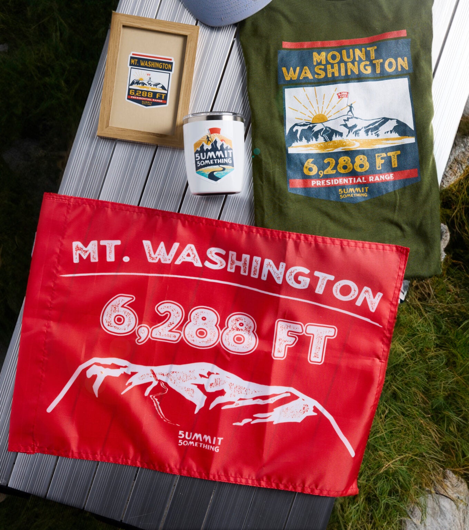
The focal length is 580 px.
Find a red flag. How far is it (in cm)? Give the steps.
Location: (202, 346)
Opposite edges: (24, 324), (383, 369)
Apparent size = sqrt((383 - 24)^2 + (369 - 324)^2) = 362 px
Physical size: about 51.2 cm
Depth = focal length * physical size / apparent size = 580 * 51.2 / 362 = 82.0 cm
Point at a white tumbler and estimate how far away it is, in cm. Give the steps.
Location: (214, 153)
Opposite edges: (212, 112), (216, 193)
Apparent size = sqrt((216 - 212)^2 + (193 - 112)^2) = 81 px
Physical size: about 10.8 cm
Depth = focal length * physical size / apparent size = 580 * 10.8 / 81 = 77.3 cm
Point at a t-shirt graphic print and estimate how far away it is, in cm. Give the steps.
Location: (349, 117)
Opposite edges: (346, 41), (352, 201)
Apparent size = sqrt((352 - 346)^2 + (201 - 41)^2) = 160 px
Physical size: about 22.8 cm
Depth = focal length * physical size / apparent size = 580 * 22.8 / 160 = 82.7 cm
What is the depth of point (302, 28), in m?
0.831
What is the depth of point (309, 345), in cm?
82.8
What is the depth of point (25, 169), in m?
1.087
